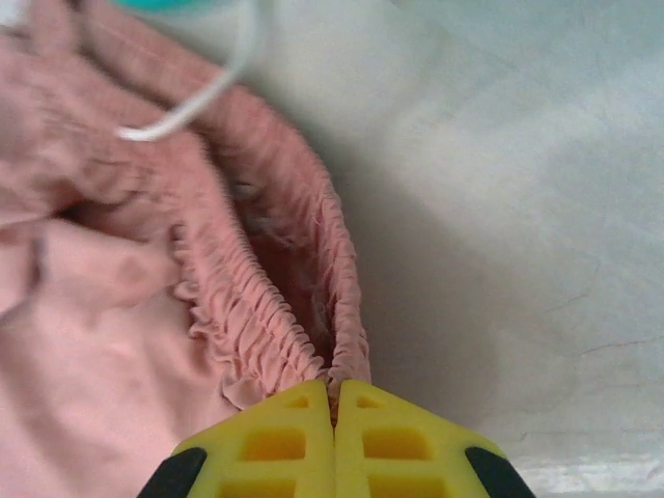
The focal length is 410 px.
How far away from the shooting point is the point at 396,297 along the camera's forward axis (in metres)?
0.157

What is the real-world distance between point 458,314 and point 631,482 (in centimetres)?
7.1

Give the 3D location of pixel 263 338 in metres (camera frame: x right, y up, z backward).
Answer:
(-0.023, -0.032, -0.147)

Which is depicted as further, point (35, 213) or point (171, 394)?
point (35, 213)

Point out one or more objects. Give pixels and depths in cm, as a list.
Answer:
- gathered elastic waist (311, 322): 14.2 cm

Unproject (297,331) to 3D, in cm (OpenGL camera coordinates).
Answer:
(-0.9, -2.6, -12.9)

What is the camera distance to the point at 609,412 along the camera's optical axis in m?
0.125

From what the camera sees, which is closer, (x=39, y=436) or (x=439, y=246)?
(x=439, y=246)

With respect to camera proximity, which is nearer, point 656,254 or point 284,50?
point 656,254

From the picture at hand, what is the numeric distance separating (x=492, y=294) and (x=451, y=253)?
0.019 m

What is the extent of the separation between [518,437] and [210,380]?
0.420 feet

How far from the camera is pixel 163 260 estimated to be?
0.193 m

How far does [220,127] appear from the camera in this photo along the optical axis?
0.571 feet

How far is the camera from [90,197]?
8.40 inches

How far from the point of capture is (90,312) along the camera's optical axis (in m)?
0.216

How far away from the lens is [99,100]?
193 mm

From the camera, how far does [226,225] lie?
167 millimetres

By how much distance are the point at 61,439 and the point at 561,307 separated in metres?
0.277
